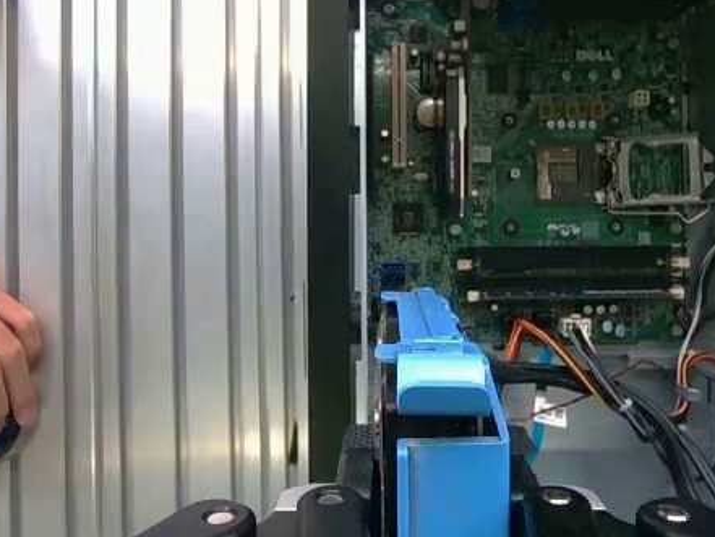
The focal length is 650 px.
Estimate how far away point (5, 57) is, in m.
0.465
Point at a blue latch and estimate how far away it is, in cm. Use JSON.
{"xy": [453, 477], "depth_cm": 11.6}
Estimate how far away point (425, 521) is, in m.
0.115
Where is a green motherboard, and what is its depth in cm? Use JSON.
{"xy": [547, 94], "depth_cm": 45.3}
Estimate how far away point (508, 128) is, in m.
0.451
